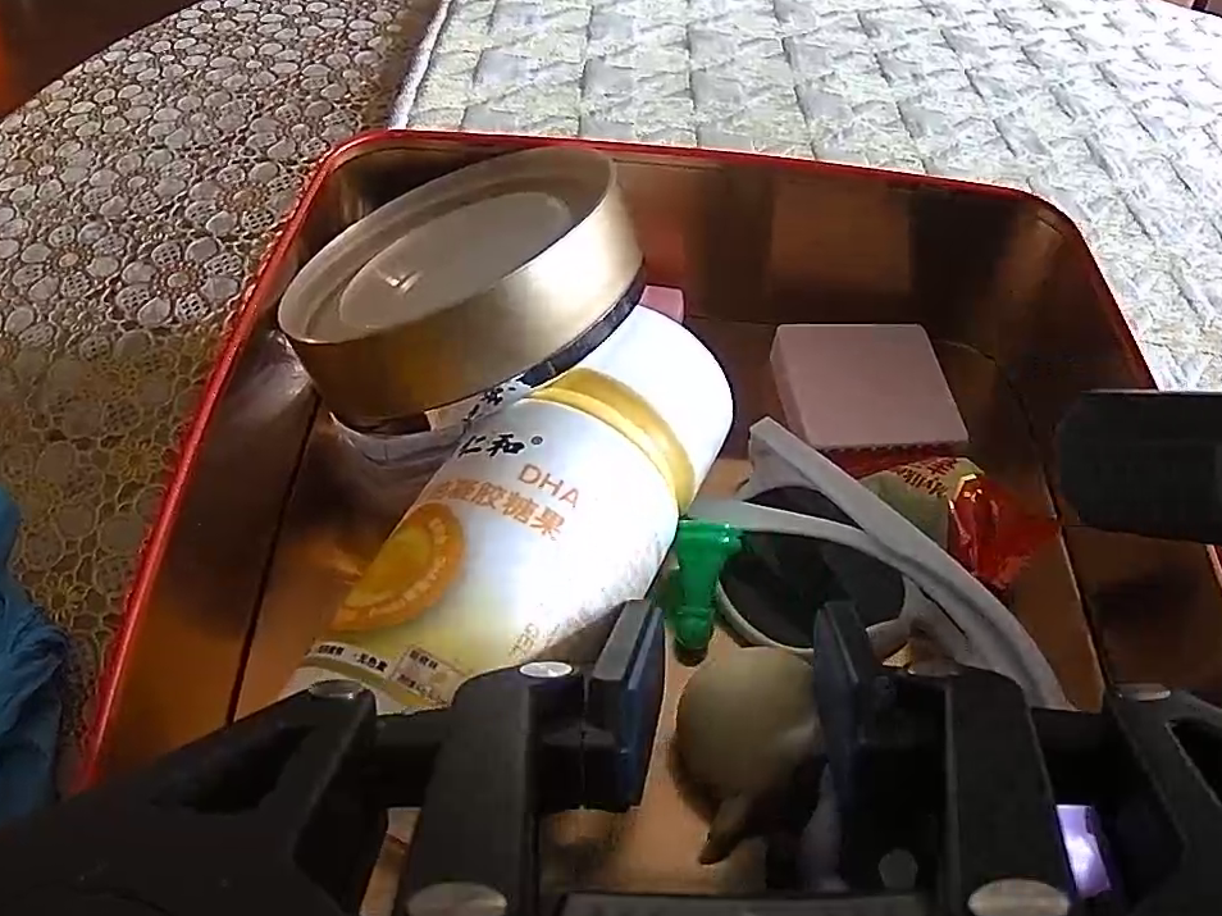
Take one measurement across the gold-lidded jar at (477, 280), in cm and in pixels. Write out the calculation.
True size ≈ 6.8 cm
Edges: (297, 354), (630, 219)
Size in the image = sqrt((630 - 297)^2 + (354 - 219)^2) = 359 px
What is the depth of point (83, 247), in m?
0.26
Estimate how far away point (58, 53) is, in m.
1.24
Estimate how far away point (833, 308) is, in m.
0.25
